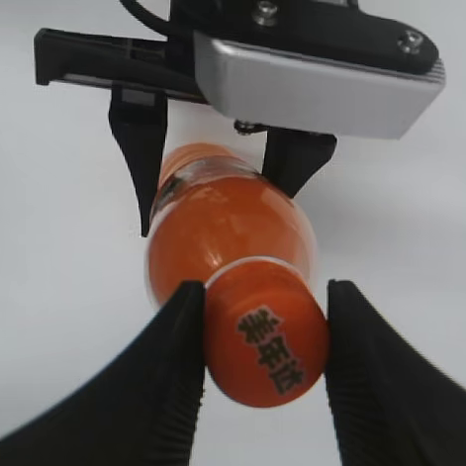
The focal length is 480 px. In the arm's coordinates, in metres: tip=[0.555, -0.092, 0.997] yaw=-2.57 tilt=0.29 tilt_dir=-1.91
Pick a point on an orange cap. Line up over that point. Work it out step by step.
Orange cap: pixel (265, 346)
Where the gripper would land: (267, 321)
Offset right in the picture ≈ -0.003 m
Offset up in the picture ≈ -0.001 m
Picture right, in the arm's axes = (cos(yaw), sin(yaw)) = (cos(-2.57), sin(-2.57)) = (-0.841, -0.541)
Picture up, in the arm's axes = (-sin(yaw), cos(yaw)) = (0.541, -0.841)
Move = offset right · picture right + offset up · picture up = -0.003 · (-0.841, -0.541) + (-0.001) · (0.541, -0.841) = (0.002, 0.002) m
Target = tip + move = (0.555, -0.092) + (0.002, 0.002) = (0.557, -0.090) m
Length of the move = √(0.002² + 0.002²) = 0.003 m
Lined up to begin with (within 0.02 m)? 0.003 < 0.02, so yes
